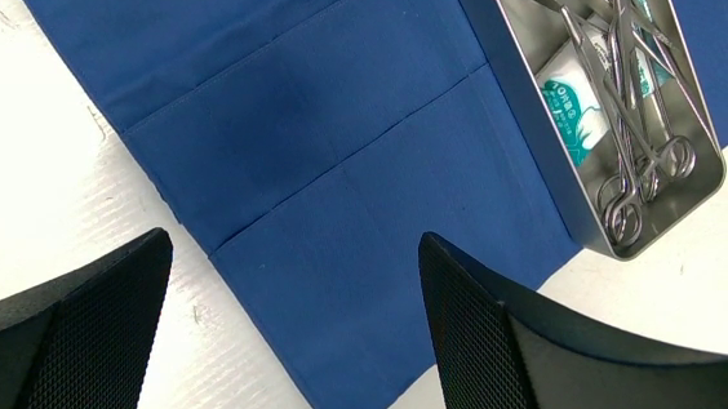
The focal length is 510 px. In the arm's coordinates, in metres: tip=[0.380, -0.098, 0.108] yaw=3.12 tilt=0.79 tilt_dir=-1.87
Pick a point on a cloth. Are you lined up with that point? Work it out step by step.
Cloth: pixel (261, 22)
Where the gripper would land if it went straight down: (249, 192)
Offset right in the picture ~ 0.005 m
Offset up in the picture ~ 0.077 m
Picture right, in the arm's axes = (cos(yaw), sin(yaw)) = (cos(3.12), sin(3.12)) = (-1.000, 0.022)
Picture up, in the arm's axes = (-sin(yaw), cos(yaw)) = (-0.022, -1.000)
Move = offset right * picture right + offset up * picture up = 0.005 * (-1.000, 0.022) + 0.077 * (-0.022, -1.000) = (-0.007, -0.077) m
New position = tip + move = (0.380, -0.098) + (-0.007, -0.077) = (0.373, -0.175) m
Length of the move = sqrt((-0.007)**2 + (-0.077)**2) = 0.077 m
Lined up (within 0.02 m)? 0.077 >= 0.02, so no
